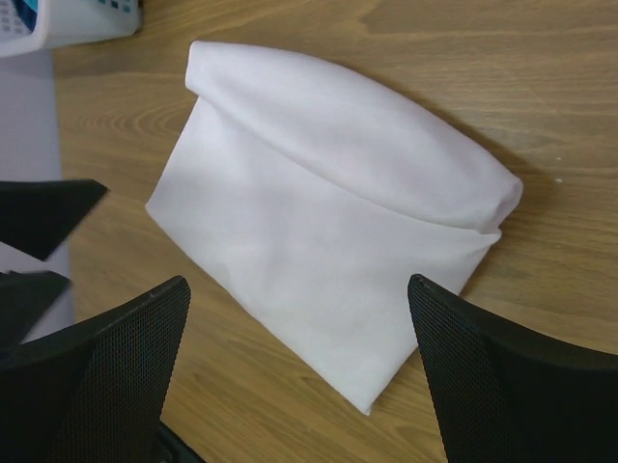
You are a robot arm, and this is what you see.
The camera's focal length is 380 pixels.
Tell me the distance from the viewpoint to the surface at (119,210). 499 mm.
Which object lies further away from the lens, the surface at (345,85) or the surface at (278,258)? The surface at (278,258).
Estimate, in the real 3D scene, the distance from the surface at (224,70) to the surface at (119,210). 329 mm.
